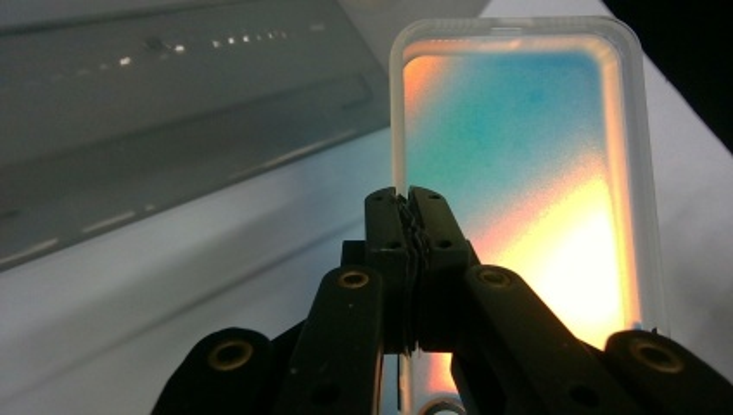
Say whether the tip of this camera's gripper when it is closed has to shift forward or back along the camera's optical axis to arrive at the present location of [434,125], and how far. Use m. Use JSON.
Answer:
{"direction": "forward", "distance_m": 0.030}

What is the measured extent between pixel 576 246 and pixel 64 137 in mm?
204

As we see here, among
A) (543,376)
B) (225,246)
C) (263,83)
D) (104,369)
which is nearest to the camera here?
(543,376)

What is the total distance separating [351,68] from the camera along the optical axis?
215mm

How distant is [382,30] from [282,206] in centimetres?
13.8

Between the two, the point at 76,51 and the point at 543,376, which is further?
the point at 76,51

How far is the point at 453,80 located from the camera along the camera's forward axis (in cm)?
14.6

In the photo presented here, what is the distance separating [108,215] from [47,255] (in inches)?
0.90

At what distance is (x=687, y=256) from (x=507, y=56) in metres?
0.215

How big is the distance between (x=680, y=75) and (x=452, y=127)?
408mm

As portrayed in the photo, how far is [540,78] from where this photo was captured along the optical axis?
145 millimetres

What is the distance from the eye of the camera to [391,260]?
0.080m

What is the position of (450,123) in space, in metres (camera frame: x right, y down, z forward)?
(0.033, -0.032, 0.143)

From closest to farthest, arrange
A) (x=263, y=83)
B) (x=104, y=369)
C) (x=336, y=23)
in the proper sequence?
(x=104, y=369) → (x=263, y=83) → (x=336, y=23)

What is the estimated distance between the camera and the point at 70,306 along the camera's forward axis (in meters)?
0.130

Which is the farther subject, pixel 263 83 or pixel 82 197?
pixel 263 83

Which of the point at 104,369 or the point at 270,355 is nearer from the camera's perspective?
the point at 270,355

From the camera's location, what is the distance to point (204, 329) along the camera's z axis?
0.142m

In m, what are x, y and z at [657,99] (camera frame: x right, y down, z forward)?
(0.250, -0.092, 0.317)

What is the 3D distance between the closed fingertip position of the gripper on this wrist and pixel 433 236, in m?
0.029

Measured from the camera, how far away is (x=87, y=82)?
16.1 centimetres

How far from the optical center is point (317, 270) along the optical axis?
0.542ft

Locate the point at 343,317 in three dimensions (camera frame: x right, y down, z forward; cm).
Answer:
(-0.4, 1.8, 6.3)

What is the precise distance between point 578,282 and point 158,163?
0.173 m

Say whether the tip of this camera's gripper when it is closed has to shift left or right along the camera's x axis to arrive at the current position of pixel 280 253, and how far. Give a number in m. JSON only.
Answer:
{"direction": "left", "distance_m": 0.047}

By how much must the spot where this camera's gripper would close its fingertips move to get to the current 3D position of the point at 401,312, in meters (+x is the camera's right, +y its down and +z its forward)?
(-0.003, 0.016, -0.031)

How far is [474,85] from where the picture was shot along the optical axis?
14.5cm
